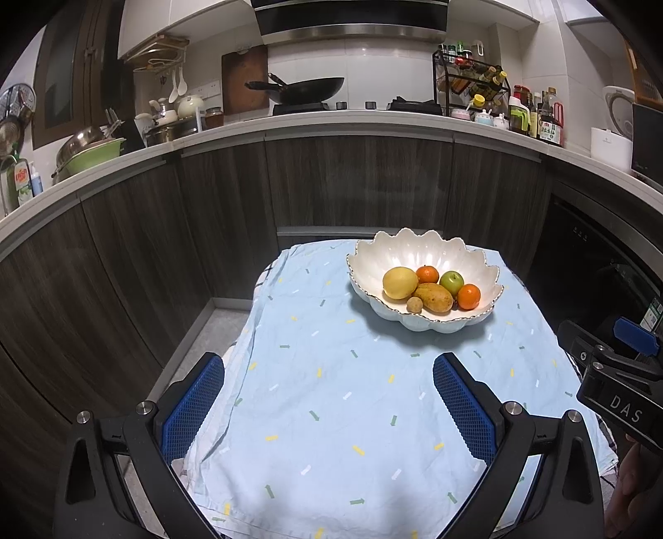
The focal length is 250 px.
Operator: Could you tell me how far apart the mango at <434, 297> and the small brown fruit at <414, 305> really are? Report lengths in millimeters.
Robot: 37 millimeters or so.
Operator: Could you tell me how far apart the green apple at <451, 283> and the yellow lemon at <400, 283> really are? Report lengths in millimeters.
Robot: 96 millimeters or so.
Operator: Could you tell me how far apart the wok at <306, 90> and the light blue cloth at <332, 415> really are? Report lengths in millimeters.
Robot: 996 millimeters or so.
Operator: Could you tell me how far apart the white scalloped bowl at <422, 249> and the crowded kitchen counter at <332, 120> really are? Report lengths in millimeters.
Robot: 447 millimeters or so.
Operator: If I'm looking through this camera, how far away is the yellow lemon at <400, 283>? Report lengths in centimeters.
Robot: Depth: 41.3 centimeters.
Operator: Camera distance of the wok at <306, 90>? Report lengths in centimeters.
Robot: The camera is 74.6 centimeters from the wok at <306, 90>.
